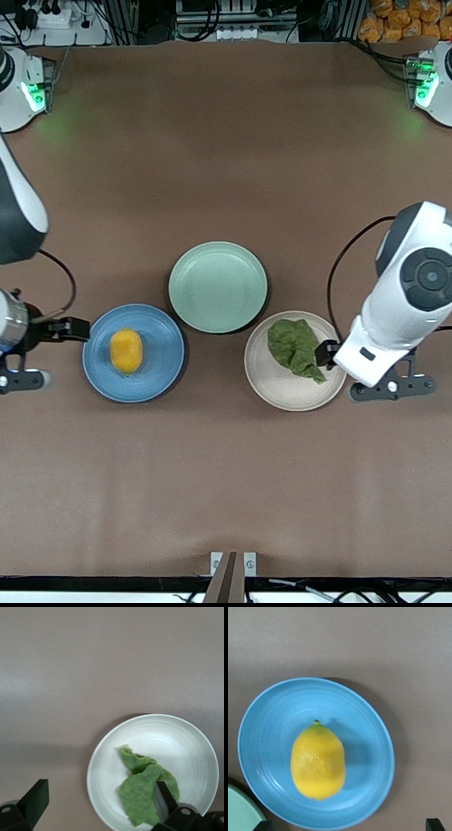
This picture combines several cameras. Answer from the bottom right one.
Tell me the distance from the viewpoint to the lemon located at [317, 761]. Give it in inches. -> 10.8 in
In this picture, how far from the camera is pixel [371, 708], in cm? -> 28.0 cm
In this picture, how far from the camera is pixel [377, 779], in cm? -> 30.8 cm
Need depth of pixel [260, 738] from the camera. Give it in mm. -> 334 mm
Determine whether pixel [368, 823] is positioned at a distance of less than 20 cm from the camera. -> no
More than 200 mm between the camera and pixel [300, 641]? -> yes
